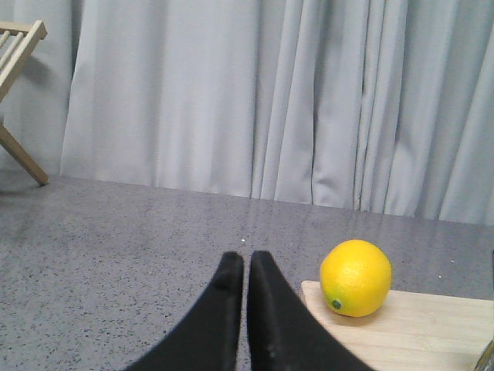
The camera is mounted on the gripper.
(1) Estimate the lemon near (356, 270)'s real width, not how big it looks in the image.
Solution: roughly 6.9cm
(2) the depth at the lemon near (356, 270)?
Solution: roughly 36.1cm
